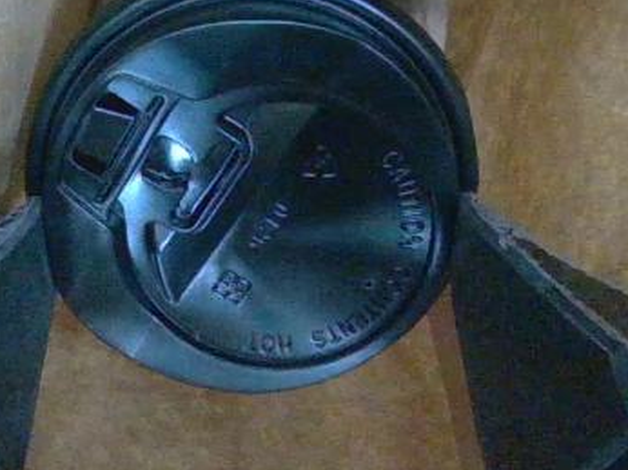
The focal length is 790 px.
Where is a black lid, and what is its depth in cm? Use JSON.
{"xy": [253, 162], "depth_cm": 13.7}
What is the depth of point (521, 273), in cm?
10.4
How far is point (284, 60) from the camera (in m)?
0.13
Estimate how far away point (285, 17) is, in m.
0.13
